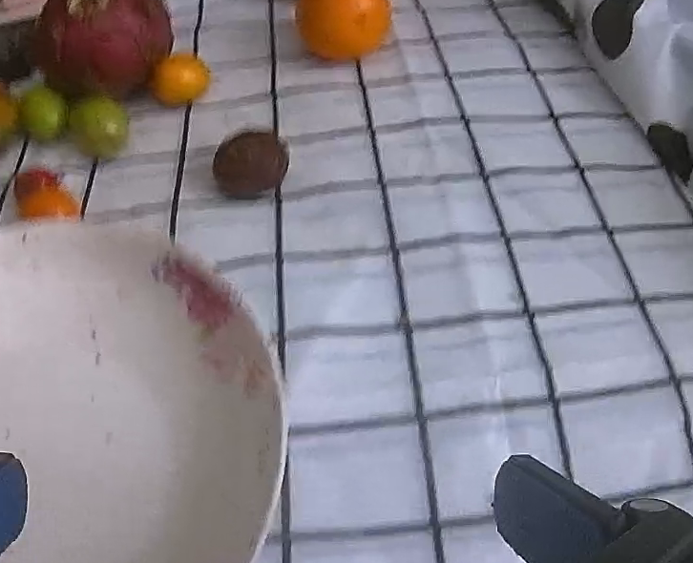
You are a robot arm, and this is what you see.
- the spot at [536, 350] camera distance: 25.5 cm.
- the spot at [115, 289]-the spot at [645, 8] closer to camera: The spot at [115, 289].
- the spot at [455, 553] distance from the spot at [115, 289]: 15.9 cm.
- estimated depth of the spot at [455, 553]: 20.7 cm.
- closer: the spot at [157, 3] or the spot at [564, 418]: The spot at [564, 418].
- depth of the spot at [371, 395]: 24.7 cm.
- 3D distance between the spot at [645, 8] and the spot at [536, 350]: 20.8 cm.
